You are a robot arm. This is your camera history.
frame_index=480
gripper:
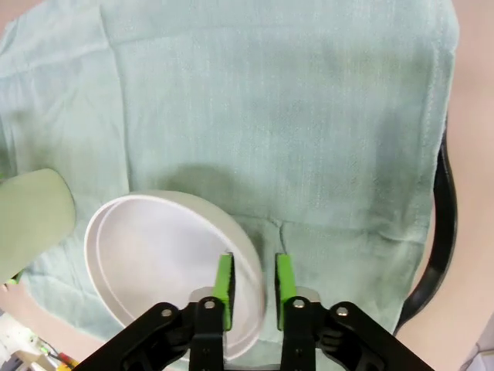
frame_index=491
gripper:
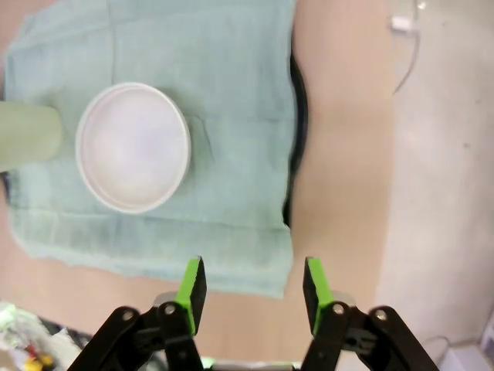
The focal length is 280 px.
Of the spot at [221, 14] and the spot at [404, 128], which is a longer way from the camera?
The spot at [404, 128].
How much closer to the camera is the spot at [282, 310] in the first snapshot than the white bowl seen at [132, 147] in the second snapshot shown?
0.158 metres.
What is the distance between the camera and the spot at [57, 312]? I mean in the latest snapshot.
0.356 metres.
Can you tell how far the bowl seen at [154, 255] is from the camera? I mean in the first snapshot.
0.178 metres.
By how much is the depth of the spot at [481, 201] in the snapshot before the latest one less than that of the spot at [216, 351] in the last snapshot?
0.194 metres.
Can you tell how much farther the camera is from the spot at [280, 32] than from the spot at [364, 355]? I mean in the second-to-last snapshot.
0.054 metres.
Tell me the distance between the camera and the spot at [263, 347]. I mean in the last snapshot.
0.318 metres.
